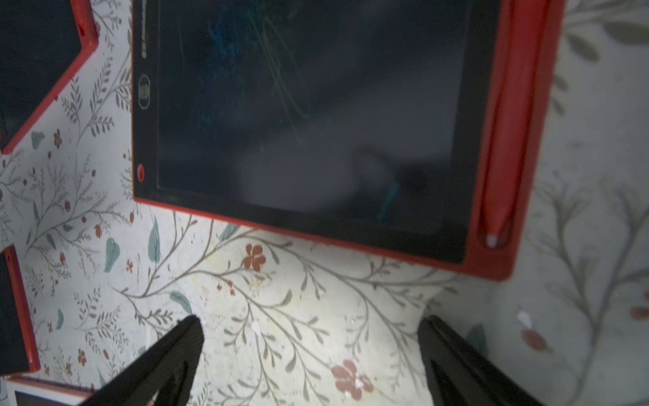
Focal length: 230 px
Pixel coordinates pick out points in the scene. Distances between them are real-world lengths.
The segment joining the point at (427, 201) and the point at (117, 314) has a length of 25.2 cm.
The point at (342, 252) and the point at (563, 367) sit about 8.5 cm from each other.
From the lens, the point at (179, 217) is about 15.4 cm away.
From where the picture was taken, the point at (117, 314) is about 19.2 cm away.
Comparing the point at (427, 201) with the point at (140, 237), the nearer to the camera is the point at (427, 201).
The point at (509, 153) has a depth from the camera of 8.1 cm.
